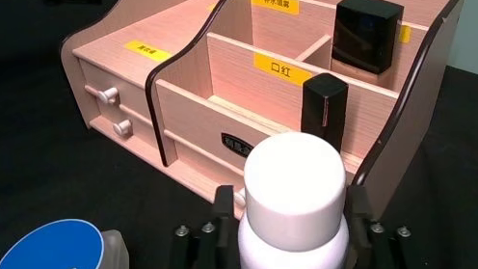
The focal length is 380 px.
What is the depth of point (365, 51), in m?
0.24
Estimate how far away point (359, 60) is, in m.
0.25
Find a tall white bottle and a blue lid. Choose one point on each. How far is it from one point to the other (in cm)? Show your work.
Tall white bottle: at (292, 231), depth ≈ 12.0 cm
Blue lid: at (55, 260), depth ≈ 20.0 cm
Gap in the image plane ≈ 13.1 cm
Depth gap = 20.0 − 12.0 = 8.0 cm
Straight-line distance = √(gap in the image plane² + depth gap²) = √(13.1² + 8.0²) = 15.3 cm
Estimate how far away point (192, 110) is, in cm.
26.3
